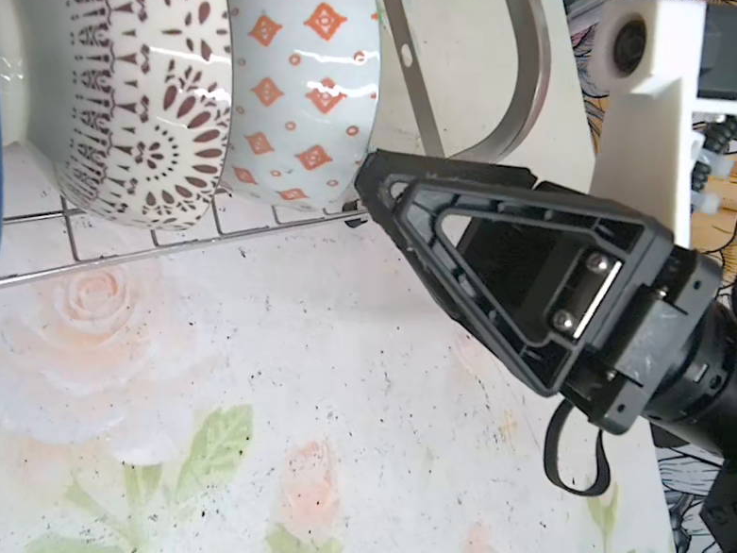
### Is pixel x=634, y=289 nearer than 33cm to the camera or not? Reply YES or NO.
YES

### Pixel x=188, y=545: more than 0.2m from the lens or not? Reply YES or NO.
YES

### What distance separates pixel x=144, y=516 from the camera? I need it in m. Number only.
0.281

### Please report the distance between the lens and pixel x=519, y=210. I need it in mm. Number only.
213

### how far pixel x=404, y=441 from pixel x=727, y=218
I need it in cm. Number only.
48.1

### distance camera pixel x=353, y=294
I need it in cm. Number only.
40.2

